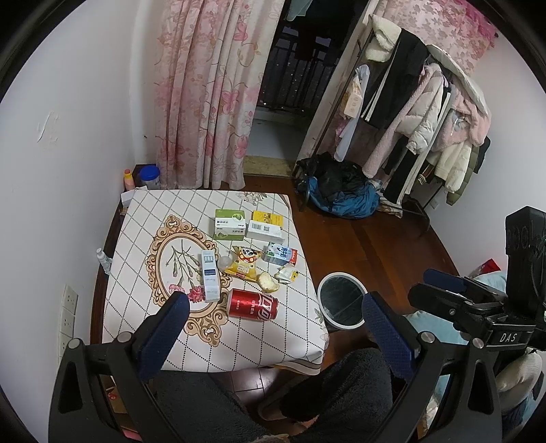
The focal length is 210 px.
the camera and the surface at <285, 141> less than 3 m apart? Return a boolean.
True
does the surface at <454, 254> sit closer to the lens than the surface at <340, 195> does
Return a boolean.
False
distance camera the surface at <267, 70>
2.03 m
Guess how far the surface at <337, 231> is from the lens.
1.40 m
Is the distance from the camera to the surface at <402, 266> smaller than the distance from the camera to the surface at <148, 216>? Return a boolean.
False
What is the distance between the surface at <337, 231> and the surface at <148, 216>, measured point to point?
1.17 m
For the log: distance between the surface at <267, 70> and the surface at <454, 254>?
2.96 m
